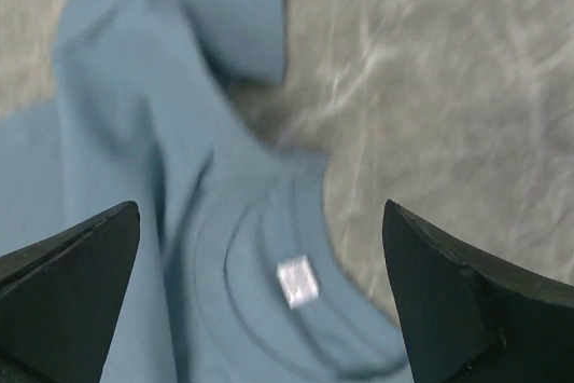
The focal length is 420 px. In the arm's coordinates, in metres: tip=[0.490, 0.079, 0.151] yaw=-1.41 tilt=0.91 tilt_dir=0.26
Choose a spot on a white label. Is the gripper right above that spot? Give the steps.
White label: pixel (297, 281)
Where the gripper would land: (294, 194)
Gap right in the picture ~ 0.002 m
Gap up in the picture ~ -0.057 m
Picture right, in the arm's axes = (cos(yaw), sin(yaw)) = (cos(-1.41), sin(-1.41)) = (0.160, -0.987)
Picture up, in the arm's axes = (-sin(yaw), cos(yaw)) = (0.987, 0.160)
Move = gap right * picture right + gap up * picture up = 0.002 * (0.160, -0.987) + (-0.057) * (0.987, 0.160) = (-0.056, -0.011) m
New position = tip + move = (0.490, 0.079) + (-0.056, -0.011) = (0.434, 0.068) m
Length of the move = sqrt((-0.056)**2 + (-0.011)**2) = 0.057 m
Lined up (within 0.02 m)? 0.057 >= 0.02, so no
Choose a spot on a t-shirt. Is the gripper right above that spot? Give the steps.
T-shirt: pixel (245, 325)
Where the gripper would land: (294, 194)
Gap right in the picture ~ -0.035 m
Gap up in the picture ~ -0.089 m
Picture right, in the arm's axes = (cos(yaw), sin(yaw)) = (cos(-1.41), sin(-1.41)) = (0.160, -0.987)
Picture up, in the arm's axes = (-sin(yaw), cos(yaw)) = (0.987, 0.160)
Move = gap right * picture right + gap up * picture up = -0.035 * (0.160, -0.987) + (-0.089) * (0.987, 0.160) = (-0.093, 0.020) m
New position = tip + move = (0.490, 0.079) + (-0.093, 0.020) = (0.397, 0.099) m
Length of the move = sqrt((-0.093)**2 + 0.020**2) = 0.095 m
Lined up (within 0.02 m)? 0.095 >= 0.02, so no
